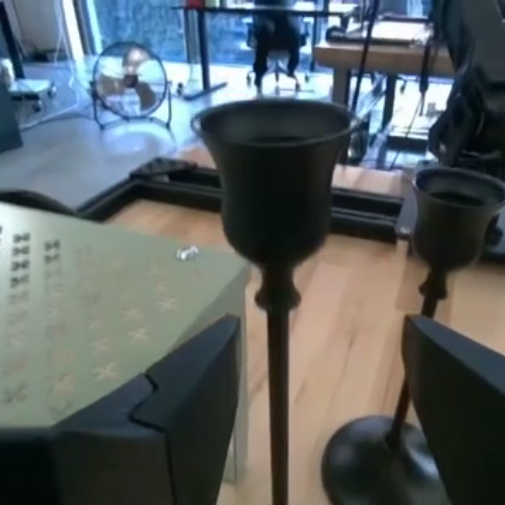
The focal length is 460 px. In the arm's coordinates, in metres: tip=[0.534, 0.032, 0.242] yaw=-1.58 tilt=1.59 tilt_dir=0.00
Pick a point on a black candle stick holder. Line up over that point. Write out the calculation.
Black candle stick holder: at (273, 186)
Where the gripper would land: (325, 339)
Offset right in the picture ≈ -0.013 m
Offset up in the picture ≈ -0.010 m (measured in the arm's xy plane; from this camera angle, the point appears above the landing spot)
Picture right, in the arm's axes = (cos(yaw), sin(yaw)) = (cos(-1.58), sin(-1.58)) = (-0.009, -1.000)
Picture up, in the arm's axes = (-sin(yaw), cos(yaw)) = (1.000, -0.009)
Move = offset right * picture right + offset up * picture up = -0.013 * (-0.009, -1.000) + (-0.010) * (1.000, -0.009) = (-0.010, 0.013) m
Goal = tip + move = (0.534, 0.032) + (-0.010, 0.013) = (0.524, 0.045) m
Distance to move = sqrt((-0.010)^2 + 0.013^2) = 0.016 m
Lined up already (within 0.02 m)? 0.016 < 0.02, so yes
